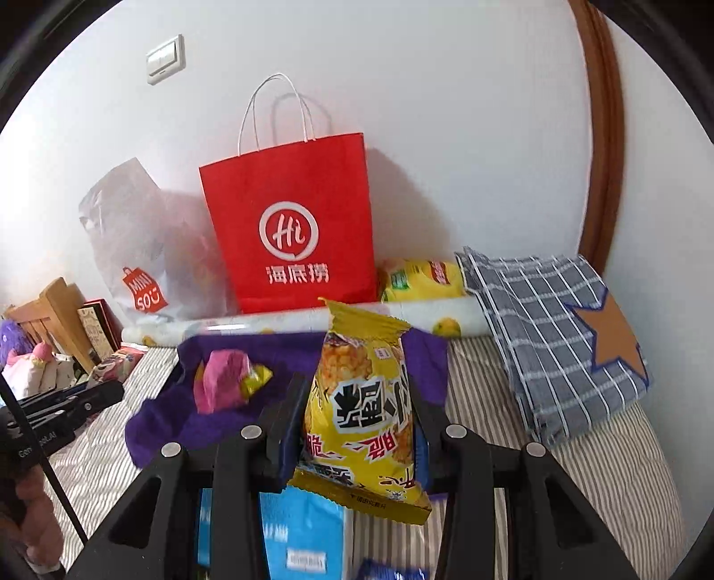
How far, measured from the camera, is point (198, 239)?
16.02 inches

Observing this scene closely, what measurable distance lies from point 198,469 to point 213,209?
366mm

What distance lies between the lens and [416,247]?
47.6 centimetres

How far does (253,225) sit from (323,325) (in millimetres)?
170

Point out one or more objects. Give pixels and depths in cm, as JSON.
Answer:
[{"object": "yellow packet", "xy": [364, 406], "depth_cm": 7.9}, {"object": "blue pack", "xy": [303, 531], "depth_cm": 14.0}]

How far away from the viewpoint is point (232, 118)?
339 mm

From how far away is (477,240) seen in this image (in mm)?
457

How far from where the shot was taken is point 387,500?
0.080 meters

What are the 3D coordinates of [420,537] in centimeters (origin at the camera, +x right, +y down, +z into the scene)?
(5.8, 19.3, 16.9)

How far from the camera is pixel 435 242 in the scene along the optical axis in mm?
467

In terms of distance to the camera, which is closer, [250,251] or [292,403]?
[292,403]

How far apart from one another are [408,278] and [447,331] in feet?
0.377

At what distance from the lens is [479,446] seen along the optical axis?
67 millimetres

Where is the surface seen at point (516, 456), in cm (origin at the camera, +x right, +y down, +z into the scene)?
(5.1, 4.5, 6.5)

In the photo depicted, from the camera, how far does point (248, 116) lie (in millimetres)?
340

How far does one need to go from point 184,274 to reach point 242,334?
0.471 ft

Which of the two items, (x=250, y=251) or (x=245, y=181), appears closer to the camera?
(x=245, y=181)

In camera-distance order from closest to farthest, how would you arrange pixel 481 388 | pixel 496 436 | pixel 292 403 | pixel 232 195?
pixel 292 403
pixel 496 436
pixel 481 388
pixel 232 195
